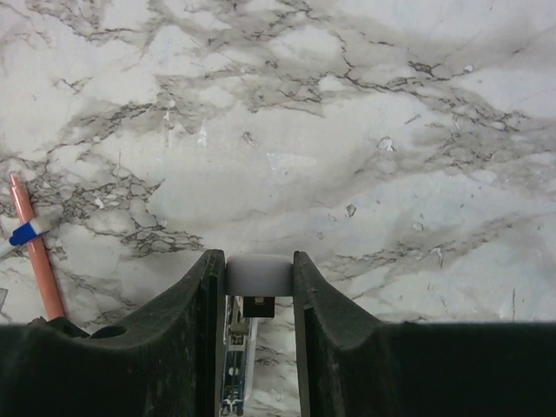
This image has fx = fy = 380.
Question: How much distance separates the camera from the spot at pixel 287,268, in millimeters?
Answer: Approximately 138 millimeters.

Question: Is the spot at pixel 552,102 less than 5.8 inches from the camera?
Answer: No.

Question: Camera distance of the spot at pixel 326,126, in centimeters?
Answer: It's roughly 23.4 centimeters from the lens.

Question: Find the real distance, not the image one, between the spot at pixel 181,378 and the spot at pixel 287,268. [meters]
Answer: I'd say 0.074 meters.

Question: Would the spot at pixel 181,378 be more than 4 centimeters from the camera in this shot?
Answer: Yes.

